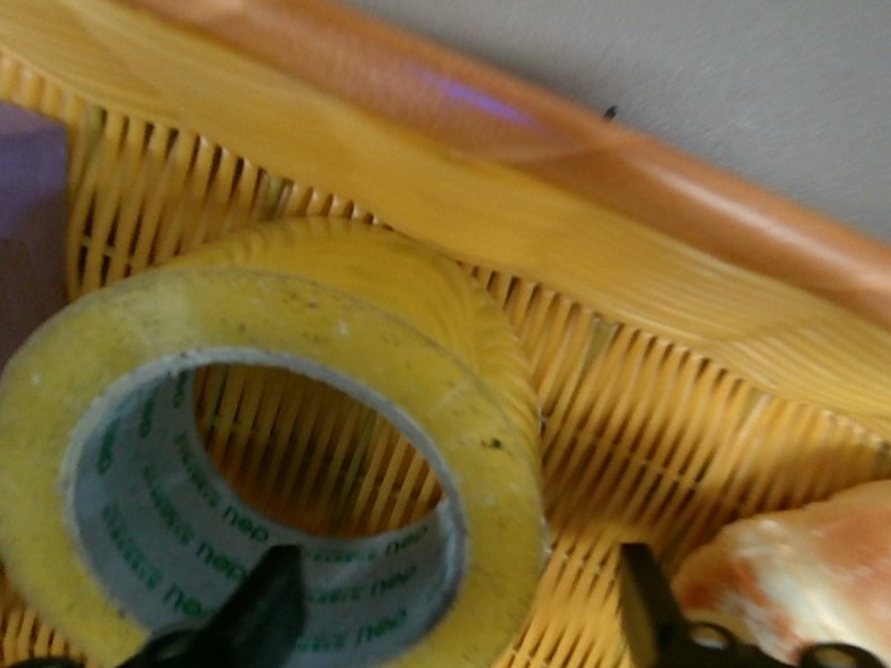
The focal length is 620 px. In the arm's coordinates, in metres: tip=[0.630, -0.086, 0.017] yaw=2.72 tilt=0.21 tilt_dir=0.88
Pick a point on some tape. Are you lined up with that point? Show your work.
Tape: pixel (123, 533)
Where the gripper would land: (463, 560)
Offset right in the image ≈ -0.077 m
Offset up in the image ≈ 0.021 m
Image right, in the arm's axes = (cos(yaw), sin(yaw)) = (cos(2.72), sin(2.72)) = (-0.912, 0.409)
Image up, in the arm's axes = (-sin(yaw), cos(yaw)) = (-0.409, -0.912)
Move = offset right × image right + offset up × image up = -0.077 × (-0.912, 0.409) + 0.021 × (-0.409, -0.912) = (0.062, -0.051) m
New position = tip + move = (0.630, -0.086) + (0.062, -0.051) = (0.692, -0.137) m
Length of the move = √(0.062² + (-0.051)²) = 0.080 m
Lined up (within 0.02 m)? 0.080 ≥ 0.02, so no
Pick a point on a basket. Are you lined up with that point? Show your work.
Basket: pixel (742, 358)
Where the gripper would land: (463, 560)
Offset right in the image ≈ 0.069 m
Offset up in the image ≈ 0.057 m
Image right, in the arm's axes = (cos(yaw), sin(yaw)) = (cos(2.72), sin(2.72)) = (-0.912, 0.409)
Image up, in the arm's axes = (-sin(yaw), cos(yaw)) = (-0.409, -0.912)
Move = offset right × image right + offset up × image up = 0.069 × (-0.912, 0.409) + 0.057 × (-0.409, -0.912) = (-0.086, -0.024) m
New position = tip + move = (0.630, -0.086) + (-0.086, -0.024) = (0.544, -0.110) m
Length of the move = √((-0.086)² + (-0.024)²) = 0.089 m
Lined up (within 0.02 m)? 0.089 ≥ 0.02, so no
